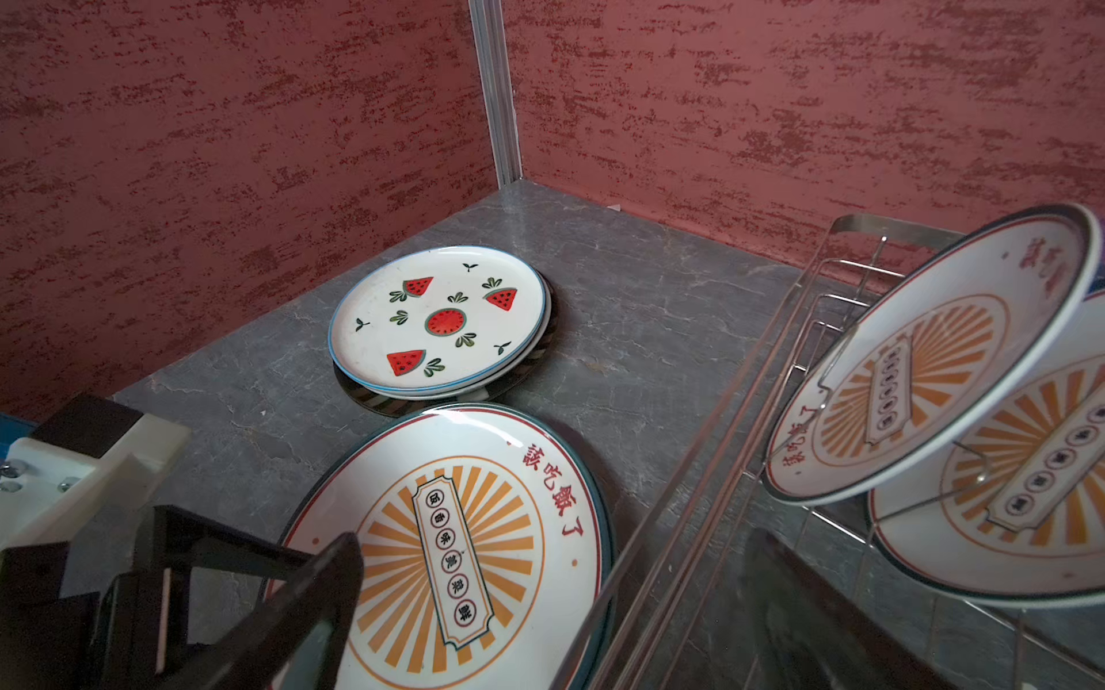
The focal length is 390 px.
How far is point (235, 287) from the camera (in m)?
0.490
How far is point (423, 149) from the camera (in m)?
0.599
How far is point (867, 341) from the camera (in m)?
0.267
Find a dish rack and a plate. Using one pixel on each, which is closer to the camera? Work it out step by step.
Dish rack: at (681, 633), depth ≈ 21.9 cm
Plate: at (431, 324), depth ≈ 38.1 cm
Depths: 21.9 < 38.1
Answer: dish rack
